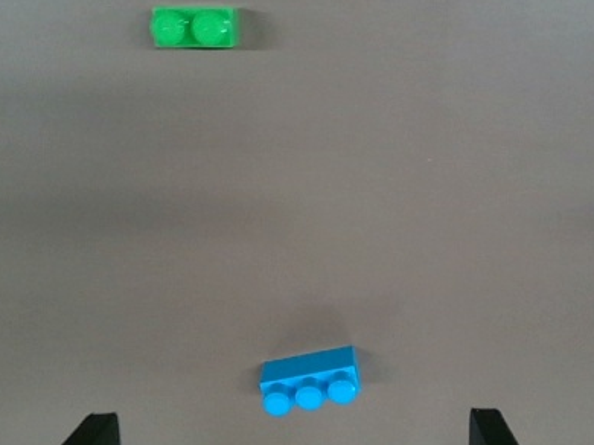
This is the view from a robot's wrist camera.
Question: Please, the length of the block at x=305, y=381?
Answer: 97 millimeters.

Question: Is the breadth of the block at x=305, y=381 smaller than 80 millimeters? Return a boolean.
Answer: True

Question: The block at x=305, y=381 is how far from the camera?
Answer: About 572 millimeters.

